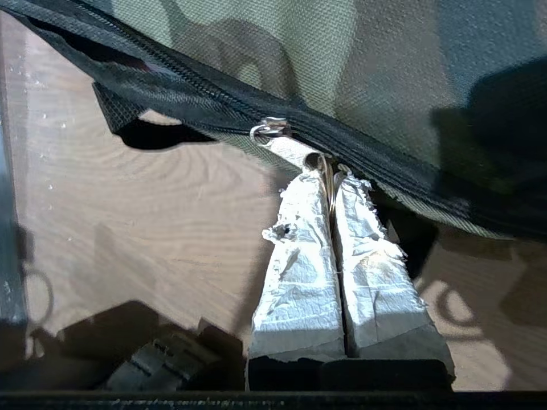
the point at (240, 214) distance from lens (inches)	14
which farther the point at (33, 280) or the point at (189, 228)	point at (33, 280)
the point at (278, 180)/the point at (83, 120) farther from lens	point at (83, 120)
